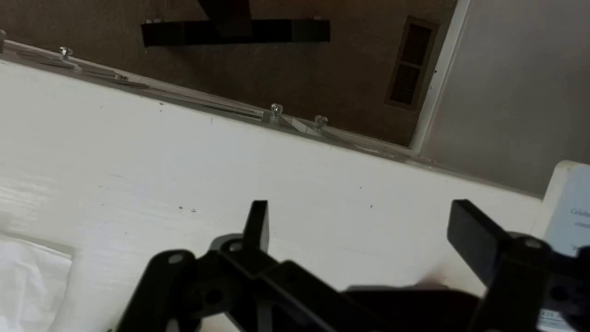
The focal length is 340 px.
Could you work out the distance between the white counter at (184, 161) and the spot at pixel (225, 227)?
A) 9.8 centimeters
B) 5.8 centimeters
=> B) 5.8 centimeters
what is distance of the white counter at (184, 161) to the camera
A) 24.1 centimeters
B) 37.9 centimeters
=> A) 24.1 centimeters
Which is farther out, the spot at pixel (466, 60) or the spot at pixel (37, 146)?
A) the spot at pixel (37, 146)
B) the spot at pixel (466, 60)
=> B) the spot at pixel (466, 60)
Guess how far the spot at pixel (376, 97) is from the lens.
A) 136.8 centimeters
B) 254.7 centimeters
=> A) 136.8 centimeters
